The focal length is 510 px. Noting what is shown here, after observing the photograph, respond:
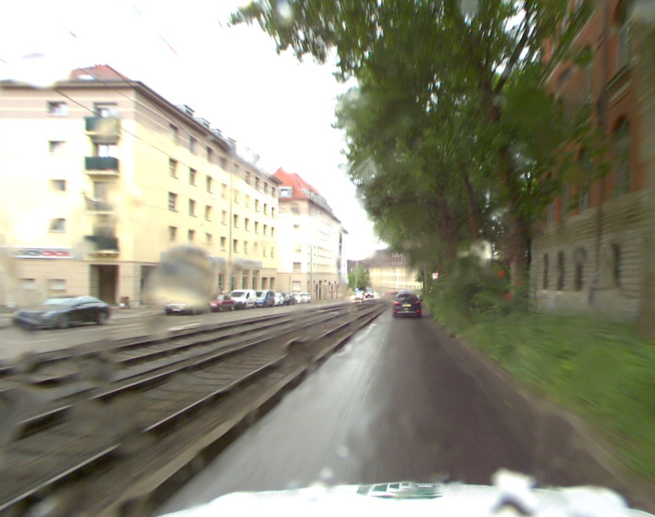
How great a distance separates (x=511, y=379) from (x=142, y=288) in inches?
1513

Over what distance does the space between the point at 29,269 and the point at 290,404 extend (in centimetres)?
3860

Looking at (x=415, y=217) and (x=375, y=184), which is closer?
(x=375, y=184)

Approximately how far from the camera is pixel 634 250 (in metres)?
15.4

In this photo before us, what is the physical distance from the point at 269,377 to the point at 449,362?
3.80m

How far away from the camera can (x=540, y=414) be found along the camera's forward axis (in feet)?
19.3

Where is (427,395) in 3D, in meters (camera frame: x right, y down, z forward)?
(1.51, 2.02, 7.41)

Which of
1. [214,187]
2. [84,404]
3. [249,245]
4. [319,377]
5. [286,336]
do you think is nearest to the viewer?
[84,404]

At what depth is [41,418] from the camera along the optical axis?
7025 mm

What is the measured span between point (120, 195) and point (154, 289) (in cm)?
762

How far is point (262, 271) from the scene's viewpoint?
2718 inches

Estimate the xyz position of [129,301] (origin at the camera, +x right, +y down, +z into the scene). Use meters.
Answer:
(-13.74, 3.17, 38.57)

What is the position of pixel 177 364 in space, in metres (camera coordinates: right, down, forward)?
(-3.17, 2.31, 11.55)

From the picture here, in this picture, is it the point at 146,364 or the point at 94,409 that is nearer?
the point at 94,409

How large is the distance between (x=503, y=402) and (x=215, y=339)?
11390 millimetres

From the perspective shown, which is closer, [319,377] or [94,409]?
[94,409]

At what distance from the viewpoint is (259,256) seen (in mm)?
67578

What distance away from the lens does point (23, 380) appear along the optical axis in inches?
408

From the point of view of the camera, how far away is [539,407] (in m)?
6.16

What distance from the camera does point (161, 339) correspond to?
53.8 ft

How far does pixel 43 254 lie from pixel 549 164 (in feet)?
124

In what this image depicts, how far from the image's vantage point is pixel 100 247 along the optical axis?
38.3 meters

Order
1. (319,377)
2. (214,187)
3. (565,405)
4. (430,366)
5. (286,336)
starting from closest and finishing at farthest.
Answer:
1. (565,405)
2. (319,377)
3. (430,366)
4. (286,336)
5. (214,187)
